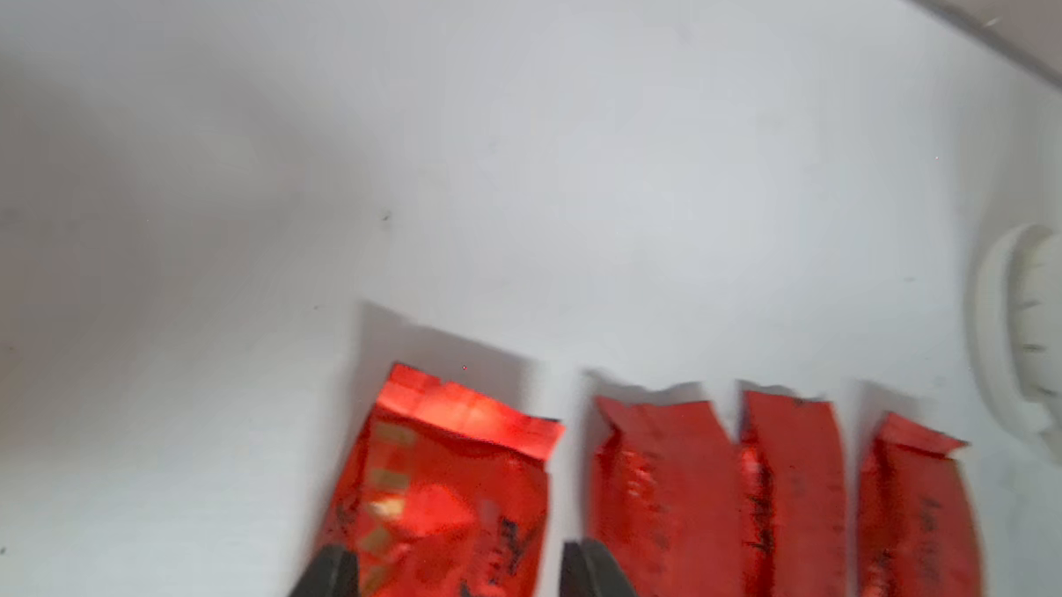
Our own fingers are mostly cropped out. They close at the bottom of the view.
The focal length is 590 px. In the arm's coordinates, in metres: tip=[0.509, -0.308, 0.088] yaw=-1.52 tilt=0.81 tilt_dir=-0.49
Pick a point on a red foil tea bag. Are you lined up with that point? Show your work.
Red foil tea bag: at (664, 462)
Where the gripper would land if it went straight down: (356, 497)
Offset right in the picture ≈ 0.095 m
Offset up in the picture ≈ 0.001 m
Picture right, in the arm's axes = (cos(yaw), sin(yaw)) = (cos(-1.52), sin(-1.52)) = (0.051, -0.999)
Picture up, in the arm's axes = (-sin(yaw), cos(yaw)) = (0.999, 0.051)
Move = offset right * picture right + offset up * picture up = 0.095 * (0.051, -0.999) + 0.001 * (0.999, 0.051) = (0.006, -0.095) m
Target = tip + move = (0.509, -0.308) + (0.006, -0.095) = (0.515, -0.403) m
Distance to move = sqrt(0.006^2 + (-0.095)^2) = 0.095 m
Lined up (within 0.02 m)? 0.095 >= 0.02, so no
